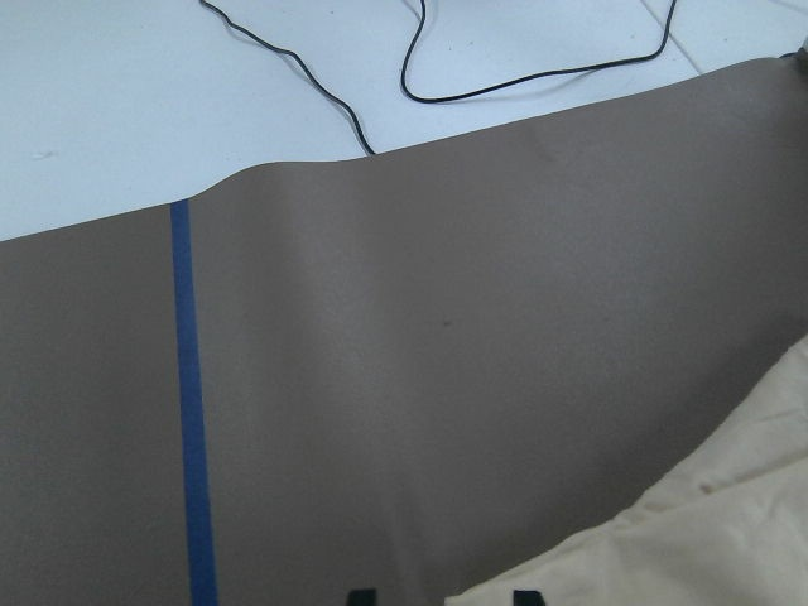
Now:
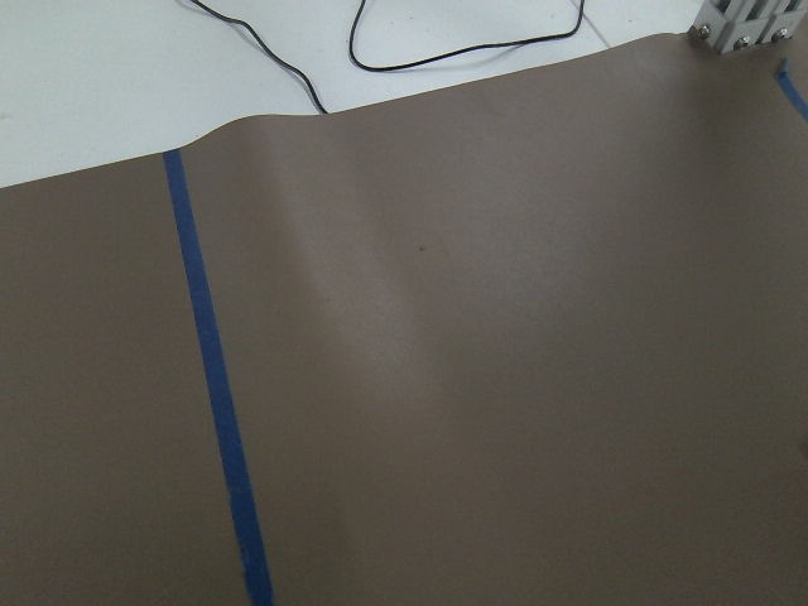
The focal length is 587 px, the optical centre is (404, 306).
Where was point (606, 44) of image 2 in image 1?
[695, 68]
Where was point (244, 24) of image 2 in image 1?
[293, 55]
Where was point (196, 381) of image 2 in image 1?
[169, 478]
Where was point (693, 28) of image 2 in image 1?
[803, 50]
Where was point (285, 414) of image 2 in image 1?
[264, 528]
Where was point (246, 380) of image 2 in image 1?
[225, 480]
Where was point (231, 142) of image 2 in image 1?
[244, 191]
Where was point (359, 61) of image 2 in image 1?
[410, 92]
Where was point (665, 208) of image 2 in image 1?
[759, 280]
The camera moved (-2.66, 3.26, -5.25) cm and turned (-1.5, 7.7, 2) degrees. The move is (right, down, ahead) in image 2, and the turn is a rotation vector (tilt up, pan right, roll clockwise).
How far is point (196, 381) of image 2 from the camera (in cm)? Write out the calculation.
Same point in image 1: (169, 478)
Lens distortion: small
Without the rotation = (169, 478) rotated by (1.5, -7.7, -2) degrees = (80, 482)
Parallax in x = 80 - 196 = -116 px
Pixels from centre = 80 - 404 = -324 px
Depth = (focal length × move right - pixels from centre × move ahead) / parallax = (587 × (-2.66) - (-324) × (-5.25)) / (-116) = (-1561.42 - 1701) / (-116) = -3262.42 / (-116) = 28.1 cm
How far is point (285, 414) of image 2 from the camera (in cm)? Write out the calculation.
Same point in image 1: (264, 528)
Lens distortion: small
Without the rotation = (264, 528) rotated by (1.5, -7.7, -2) degrees = (187, 526)
Parallax in y = 526 - 414 = 112 px
Pixels from centre = 526 - 306 = 220 px
Depth = (focal length × move down - pixels from centre × move ahead) / parallax = (587 × 3.26 - 220 × (-5.25)) / 112 = (1913.62 - (-1155)) / 112 = 3068.62 / 112 = 27.4 cm
